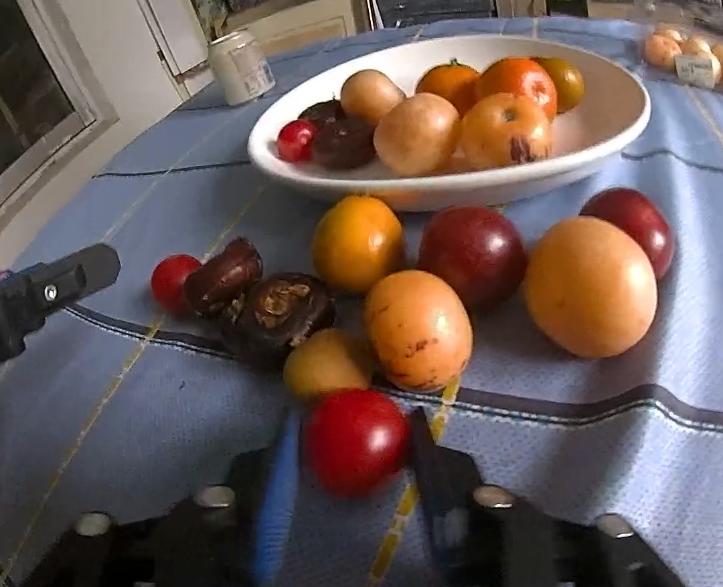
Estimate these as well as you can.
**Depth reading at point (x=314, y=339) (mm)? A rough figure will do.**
roughly 136 mm

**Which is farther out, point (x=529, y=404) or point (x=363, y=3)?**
point (x=363, y=3)

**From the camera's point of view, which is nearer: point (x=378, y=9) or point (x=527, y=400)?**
point (x=527, y=400)

